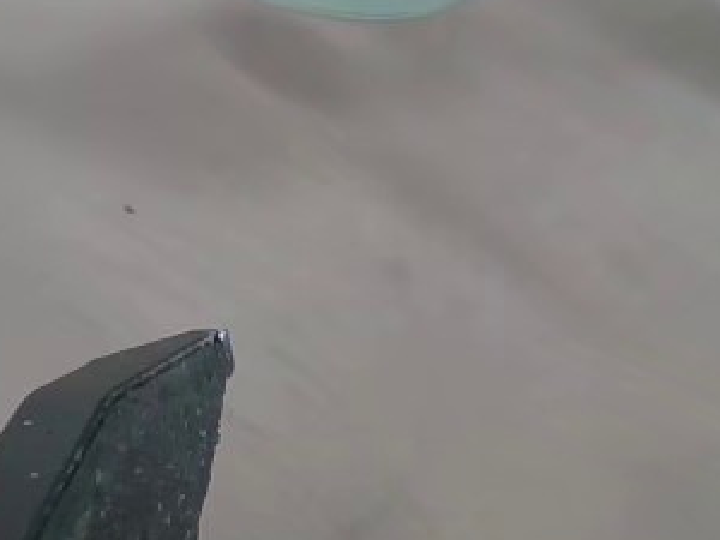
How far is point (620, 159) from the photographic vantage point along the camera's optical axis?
10.66 inches

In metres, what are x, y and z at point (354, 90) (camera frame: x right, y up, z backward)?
(-0.001, 0.051, -0.274)

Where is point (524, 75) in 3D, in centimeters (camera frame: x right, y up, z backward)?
(5.1, 6.1, -29.2)

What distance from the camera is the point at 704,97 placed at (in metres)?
0.300

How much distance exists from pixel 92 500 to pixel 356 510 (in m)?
0.117

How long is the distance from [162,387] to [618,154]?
21.3cm

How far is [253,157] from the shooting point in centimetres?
24.9

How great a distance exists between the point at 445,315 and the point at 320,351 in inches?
1.23

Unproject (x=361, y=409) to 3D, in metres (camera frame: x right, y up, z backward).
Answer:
(0.001, -0.029, -0.200)

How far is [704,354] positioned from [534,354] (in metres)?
0.044

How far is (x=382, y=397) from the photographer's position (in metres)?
0.203

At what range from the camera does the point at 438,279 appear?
229 mm

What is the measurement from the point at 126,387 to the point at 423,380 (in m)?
0.132

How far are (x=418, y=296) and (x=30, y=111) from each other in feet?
0.356

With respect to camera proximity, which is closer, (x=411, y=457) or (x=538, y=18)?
(x=411, y=457)

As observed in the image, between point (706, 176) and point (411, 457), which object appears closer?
point (411, 457)

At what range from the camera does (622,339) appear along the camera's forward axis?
222 millimetres

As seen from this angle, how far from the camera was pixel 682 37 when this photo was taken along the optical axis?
323 mm

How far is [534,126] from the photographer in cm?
27.5

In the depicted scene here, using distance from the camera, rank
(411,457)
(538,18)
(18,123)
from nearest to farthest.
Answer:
(411,457)
(18,123)
(538,18)

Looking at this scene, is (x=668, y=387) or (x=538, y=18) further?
(x=538, y=18)

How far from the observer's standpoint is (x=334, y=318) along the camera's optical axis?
21.7cm

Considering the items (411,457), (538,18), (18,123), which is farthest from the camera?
(538,18)
